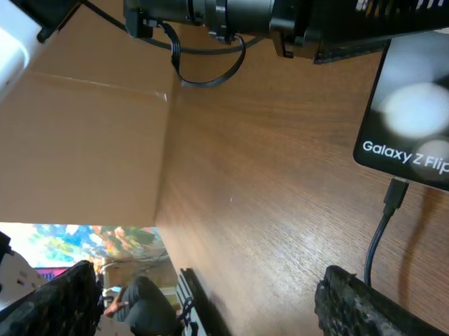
The three-part move needed to put the fingertips on the phone @ <443, 84> is 14.6 cm right, 4.0 cm up and 12.4 cm forward.
